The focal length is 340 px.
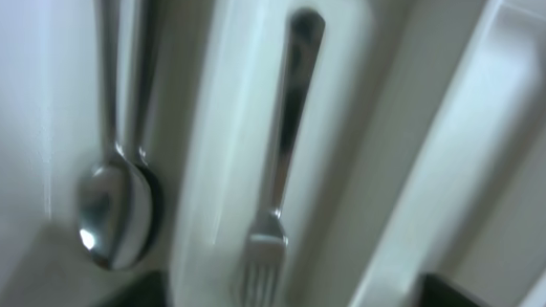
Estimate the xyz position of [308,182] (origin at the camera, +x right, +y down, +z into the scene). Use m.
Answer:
(0.023, 0.019, 0.213)

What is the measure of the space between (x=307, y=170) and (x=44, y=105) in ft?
0.499

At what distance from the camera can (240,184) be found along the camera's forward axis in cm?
21.6

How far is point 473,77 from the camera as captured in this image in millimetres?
185

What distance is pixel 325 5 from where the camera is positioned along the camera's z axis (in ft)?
0.575

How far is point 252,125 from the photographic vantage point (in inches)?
7.86

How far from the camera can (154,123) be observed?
0.197 m

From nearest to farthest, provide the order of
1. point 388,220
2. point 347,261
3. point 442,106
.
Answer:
point 442,106
point 388,220
point 347,261

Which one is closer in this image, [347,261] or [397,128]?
[397,128]

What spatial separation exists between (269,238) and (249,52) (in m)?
0.121

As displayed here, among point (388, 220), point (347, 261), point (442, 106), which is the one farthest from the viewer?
point (347, 261)

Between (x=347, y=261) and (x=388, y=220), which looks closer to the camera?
(x=388, y=220)

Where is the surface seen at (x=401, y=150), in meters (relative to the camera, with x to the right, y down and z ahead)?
(0.067, -0.002, 0.174)

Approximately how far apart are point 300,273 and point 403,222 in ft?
0.264

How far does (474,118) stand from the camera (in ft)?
0.635

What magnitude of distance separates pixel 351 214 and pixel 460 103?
0.296 feet

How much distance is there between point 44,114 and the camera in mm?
194

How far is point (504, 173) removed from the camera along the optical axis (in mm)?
206

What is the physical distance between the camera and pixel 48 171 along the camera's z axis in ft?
0.685

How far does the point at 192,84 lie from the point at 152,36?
0.101 ft

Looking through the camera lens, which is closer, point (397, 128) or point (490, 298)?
point (397, 128)

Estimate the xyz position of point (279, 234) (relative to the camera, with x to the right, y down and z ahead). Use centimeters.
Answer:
(0.5, 5.5, 22.9)

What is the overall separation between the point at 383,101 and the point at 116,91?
0.482ft
